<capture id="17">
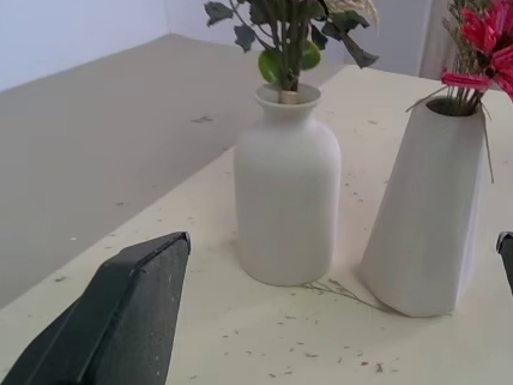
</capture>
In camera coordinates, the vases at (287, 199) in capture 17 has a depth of 31.6 cm.
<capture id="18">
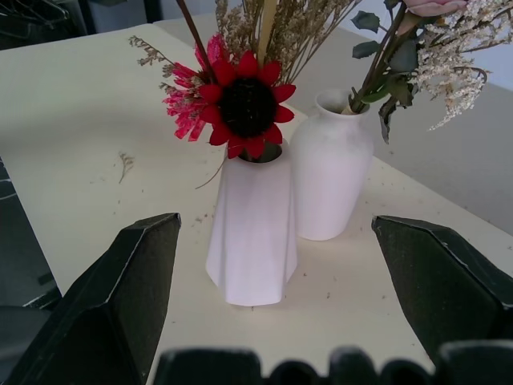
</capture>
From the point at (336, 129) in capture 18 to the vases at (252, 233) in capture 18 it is 11.5 cm.
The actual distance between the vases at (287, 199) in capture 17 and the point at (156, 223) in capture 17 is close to 16.2 cm.
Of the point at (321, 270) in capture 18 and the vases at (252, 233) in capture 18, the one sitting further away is the point at (321, 270) in capture 18.
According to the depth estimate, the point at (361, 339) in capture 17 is 31.2 cm from the camera.
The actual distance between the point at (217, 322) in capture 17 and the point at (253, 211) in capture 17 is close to 8.1 cm.
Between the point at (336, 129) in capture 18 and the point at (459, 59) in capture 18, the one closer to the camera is the point at (459, 59) in capture 18.
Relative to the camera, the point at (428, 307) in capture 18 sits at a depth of 7.6 cm.
